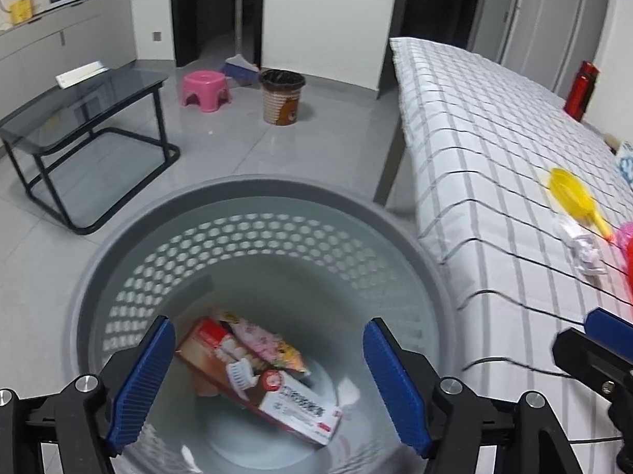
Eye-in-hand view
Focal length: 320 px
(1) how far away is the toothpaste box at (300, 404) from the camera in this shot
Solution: 32.5 centimetres.
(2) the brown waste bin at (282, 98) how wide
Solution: 20.7 centimetres.
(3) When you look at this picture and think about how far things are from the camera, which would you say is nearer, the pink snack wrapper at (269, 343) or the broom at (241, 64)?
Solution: The pink snack wrapper.
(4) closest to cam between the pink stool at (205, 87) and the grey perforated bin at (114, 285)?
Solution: The grey perforated bin.
